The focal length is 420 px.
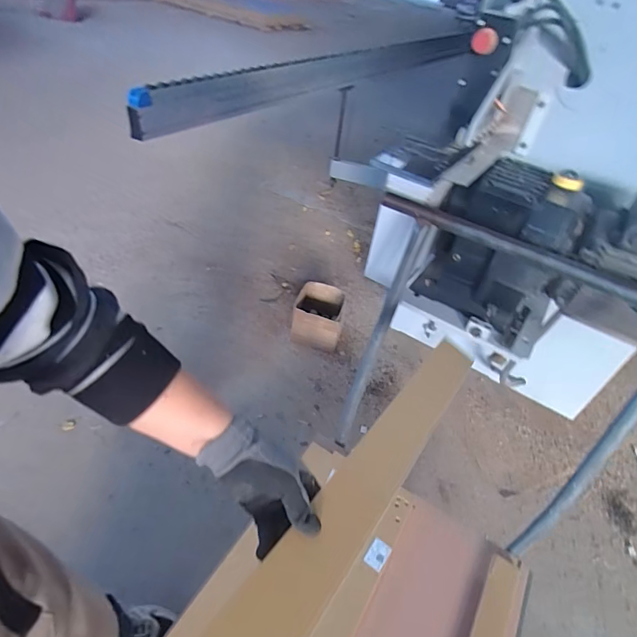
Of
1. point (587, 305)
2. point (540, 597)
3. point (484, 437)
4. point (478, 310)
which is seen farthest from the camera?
point (484, 437)

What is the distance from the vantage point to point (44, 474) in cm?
124.6

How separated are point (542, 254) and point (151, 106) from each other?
953 mm

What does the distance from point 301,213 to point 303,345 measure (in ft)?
3.531

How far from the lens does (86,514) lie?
1194 millimetres

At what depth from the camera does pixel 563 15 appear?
0.864 m

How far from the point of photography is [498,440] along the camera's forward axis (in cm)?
149.6

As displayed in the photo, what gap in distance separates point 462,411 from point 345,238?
1.228 meters

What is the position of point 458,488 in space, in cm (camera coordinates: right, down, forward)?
(45.6, 55.5, 137.1)

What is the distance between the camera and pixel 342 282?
2.059 m

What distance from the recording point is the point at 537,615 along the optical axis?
1.112 metres

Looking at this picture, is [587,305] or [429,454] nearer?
[587,305]

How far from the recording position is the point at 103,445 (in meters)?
1.318

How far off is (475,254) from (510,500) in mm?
851

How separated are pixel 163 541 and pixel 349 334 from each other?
1001 millimetres

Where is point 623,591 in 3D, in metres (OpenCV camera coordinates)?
(0.855, 0.765, 1.178)

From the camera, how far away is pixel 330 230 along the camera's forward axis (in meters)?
2.417

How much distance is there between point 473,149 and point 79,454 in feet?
4.590

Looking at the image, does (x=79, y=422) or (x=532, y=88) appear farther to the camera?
(x=79, y=422)

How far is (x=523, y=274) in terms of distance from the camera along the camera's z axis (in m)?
0.913

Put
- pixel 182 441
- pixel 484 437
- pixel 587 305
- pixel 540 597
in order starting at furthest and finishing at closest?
pixel 484 437 → pixel 540 597 → pixel 587 305 → pixel 182 441

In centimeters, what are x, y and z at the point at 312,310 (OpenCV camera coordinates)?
(-2.5, -3.4, 171.9)

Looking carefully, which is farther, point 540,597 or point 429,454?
point 429,454
